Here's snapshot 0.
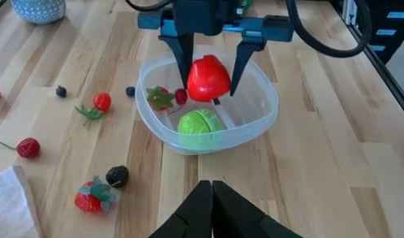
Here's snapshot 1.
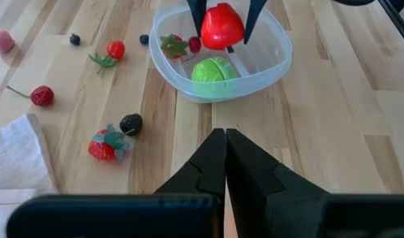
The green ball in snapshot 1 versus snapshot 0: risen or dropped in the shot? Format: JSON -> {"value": "risen"}
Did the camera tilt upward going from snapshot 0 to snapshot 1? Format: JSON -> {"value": "no"}
